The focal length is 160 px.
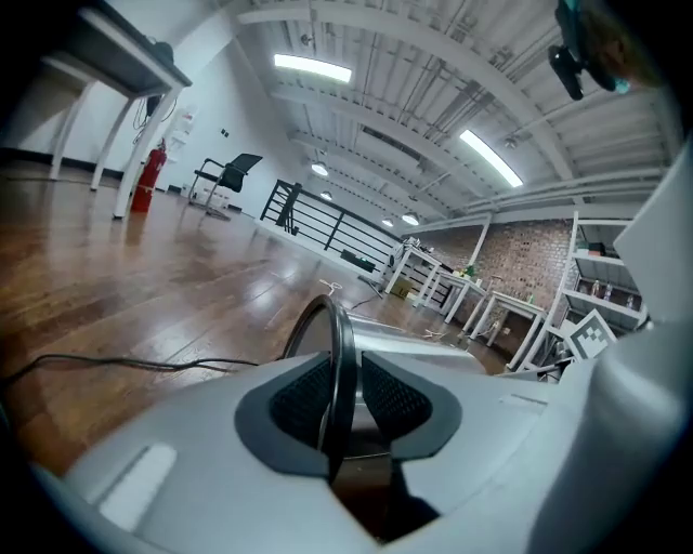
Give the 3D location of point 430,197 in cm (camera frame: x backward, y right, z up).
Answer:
(-446.3, 262.9, 232.9)

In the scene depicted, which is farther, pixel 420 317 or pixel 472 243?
pixel 472 243

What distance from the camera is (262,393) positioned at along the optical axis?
2.49 inches

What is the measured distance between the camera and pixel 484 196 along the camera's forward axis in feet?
8.913

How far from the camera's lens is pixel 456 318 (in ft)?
9.795

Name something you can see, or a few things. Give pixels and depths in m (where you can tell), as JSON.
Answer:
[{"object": "brick wall", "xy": [521, 250]}, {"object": "black railing", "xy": [324, 222]}, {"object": "chair", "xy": [230, 174], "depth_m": 1.606}, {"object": "red extinguisher", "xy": [146, 179]}]

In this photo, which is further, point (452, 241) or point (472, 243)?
point (452, 241)

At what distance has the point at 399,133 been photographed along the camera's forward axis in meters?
2.481

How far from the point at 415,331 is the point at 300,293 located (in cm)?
86.4

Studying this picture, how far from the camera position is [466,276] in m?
2.381

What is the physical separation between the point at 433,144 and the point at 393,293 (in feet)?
10.007

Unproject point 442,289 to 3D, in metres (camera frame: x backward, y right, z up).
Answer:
(-3.510, 2.285, -0.409)

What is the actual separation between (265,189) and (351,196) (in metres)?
3.420

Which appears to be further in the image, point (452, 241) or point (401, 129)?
point (452, 241)

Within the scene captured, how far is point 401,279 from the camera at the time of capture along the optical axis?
8.734ft

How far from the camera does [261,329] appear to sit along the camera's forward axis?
42.6 centimetres

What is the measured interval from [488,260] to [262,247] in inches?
155.50

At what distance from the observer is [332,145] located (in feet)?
13.630
